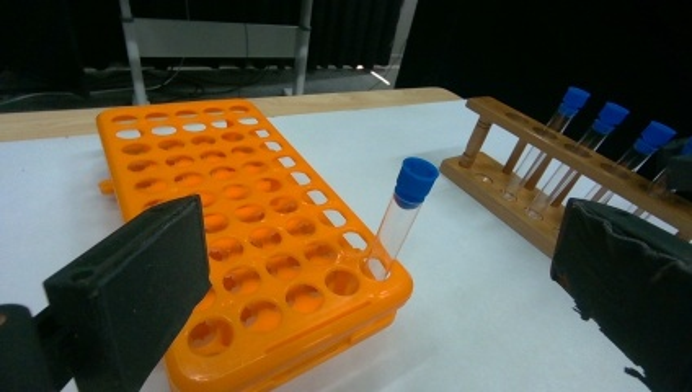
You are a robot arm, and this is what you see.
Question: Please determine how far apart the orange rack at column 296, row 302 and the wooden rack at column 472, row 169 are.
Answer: Approximately 270 mm

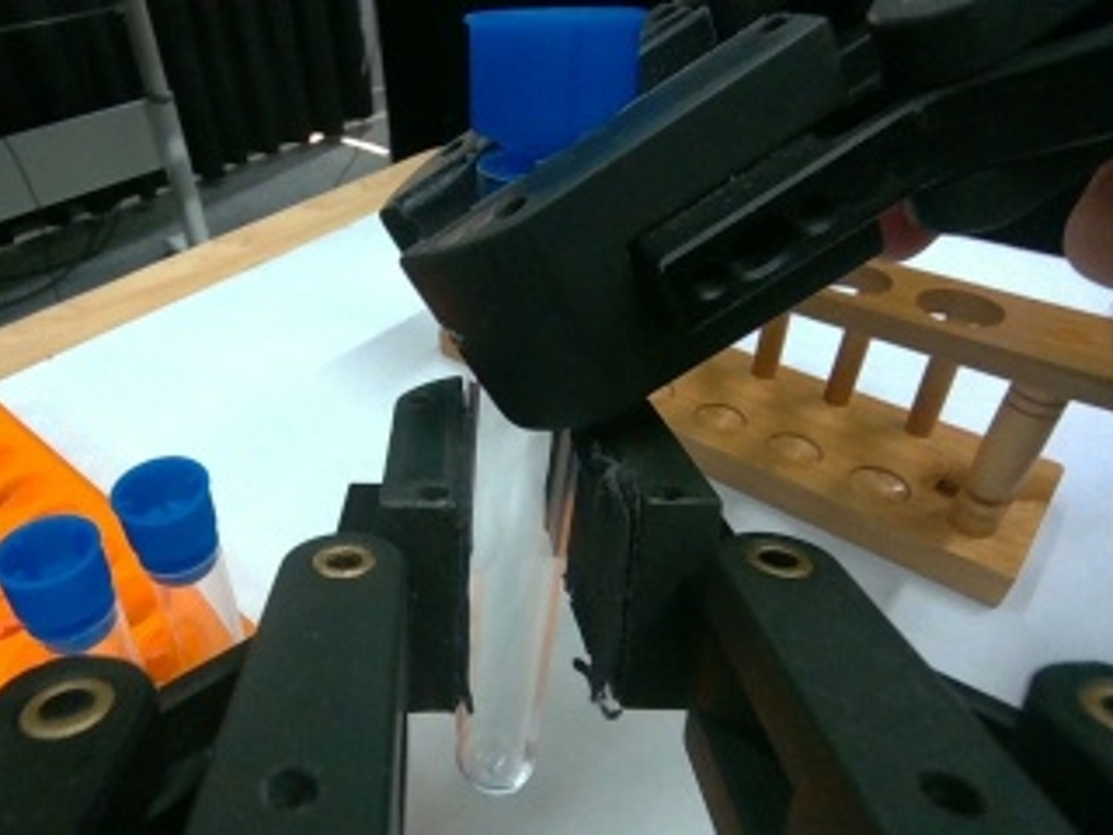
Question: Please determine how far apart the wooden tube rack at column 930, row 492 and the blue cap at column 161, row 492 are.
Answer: Approximately 251 mm

